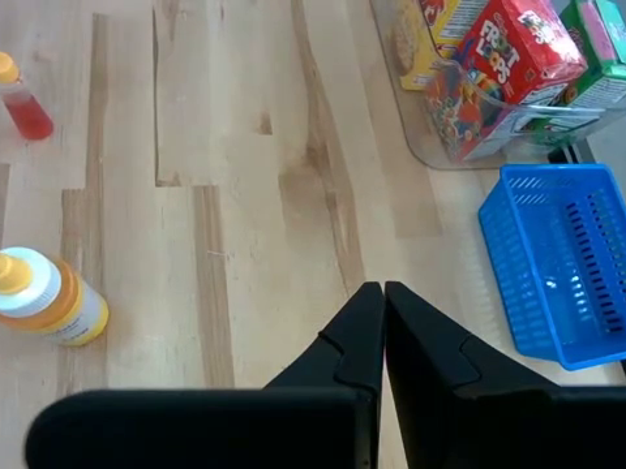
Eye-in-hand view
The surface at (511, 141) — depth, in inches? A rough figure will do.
Depth: 14 inches.
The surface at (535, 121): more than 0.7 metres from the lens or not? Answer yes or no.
no
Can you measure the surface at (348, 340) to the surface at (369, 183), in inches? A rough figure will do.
It comes to 11 inches.
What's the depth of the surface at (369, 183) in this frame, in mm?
Roughly 351 millimetres from the viewpoint.
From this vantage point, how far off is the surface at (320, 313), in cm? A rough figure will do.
Its depth is about 30 centimetres.
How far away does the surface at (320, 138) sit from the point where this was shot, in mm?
About 356 millimetres.
